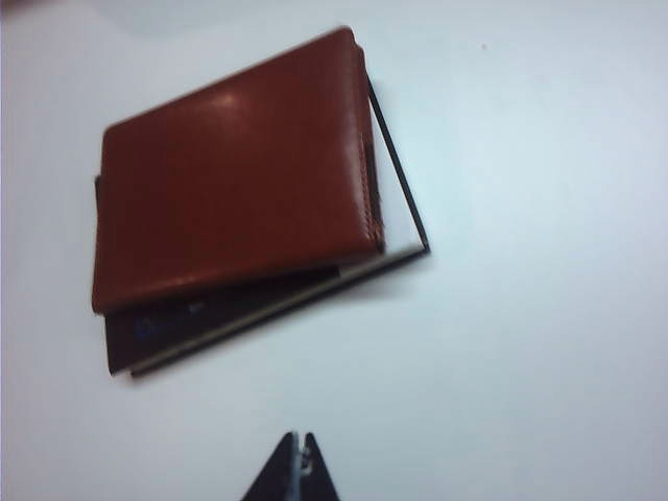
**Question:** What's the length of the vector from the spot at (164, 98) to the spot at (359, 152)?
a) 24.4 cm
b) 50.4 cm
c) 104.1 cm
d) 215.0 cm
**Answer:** a

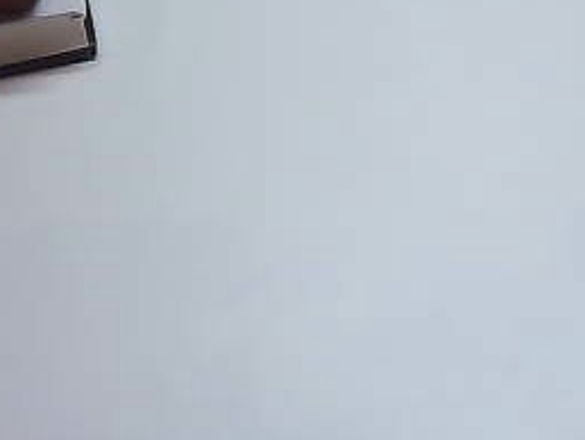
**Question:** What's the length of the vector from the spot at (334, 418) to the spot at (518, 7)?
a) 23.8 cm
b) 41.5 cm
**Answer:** a

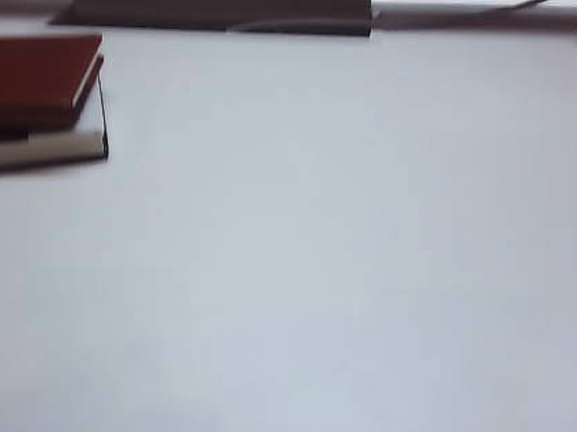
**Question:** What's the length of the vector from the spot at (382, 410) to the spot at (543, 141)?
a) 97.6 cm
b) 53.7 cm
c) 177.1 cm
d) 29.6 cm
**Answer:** d

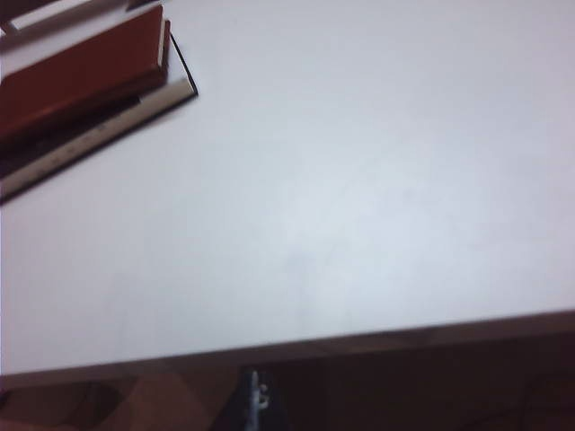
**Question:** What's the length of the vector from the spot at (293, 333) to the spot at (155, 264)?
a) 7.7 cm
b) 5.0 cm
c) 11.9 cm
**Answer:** c

